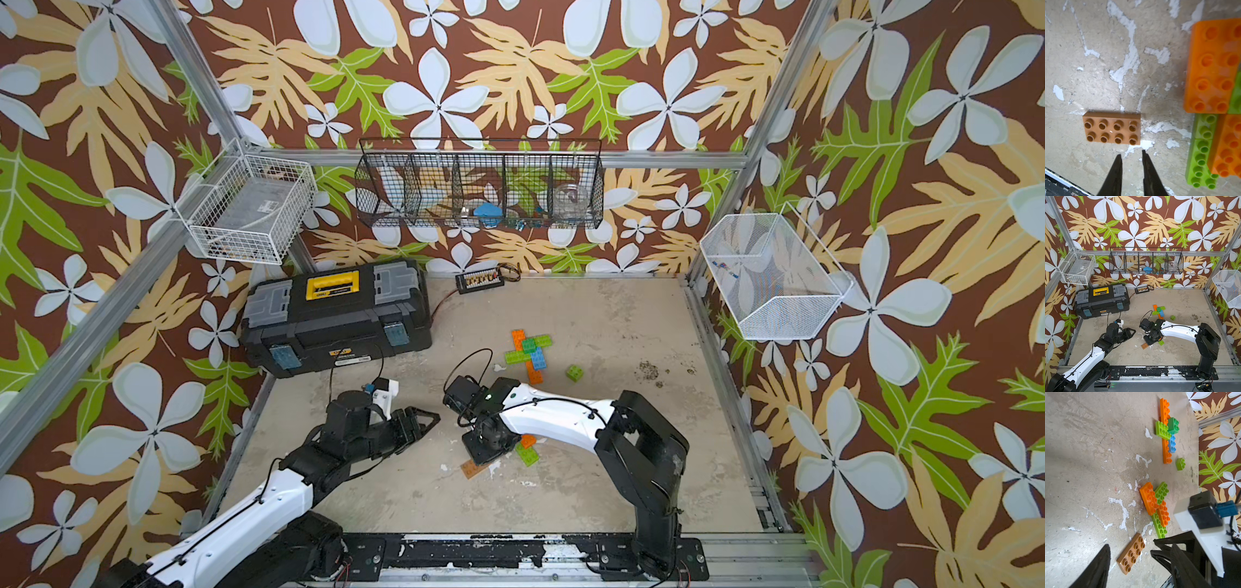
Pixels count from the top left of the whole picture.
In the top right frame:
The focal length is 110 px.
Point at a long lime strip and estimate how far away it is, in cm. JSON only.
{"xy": [1201, 152], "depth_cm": 11.2}
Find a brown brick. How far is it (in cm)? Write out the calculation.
Location: (1112, 129)
Edge pixels: (1084, 126), (1140, 129)
Apparent size = √((1140 − 1084)² + (129 − 126)²) = 56 px
Physical size ≈ 6.2 cm
Distance from the camera = focal length × physical size / apparent size = 110 × 6.2 / 56 = 12.2 cm
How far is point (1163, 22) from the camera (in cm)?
9.1
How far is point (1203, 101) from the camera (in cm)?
8.9
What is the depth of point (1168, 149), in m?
0.133
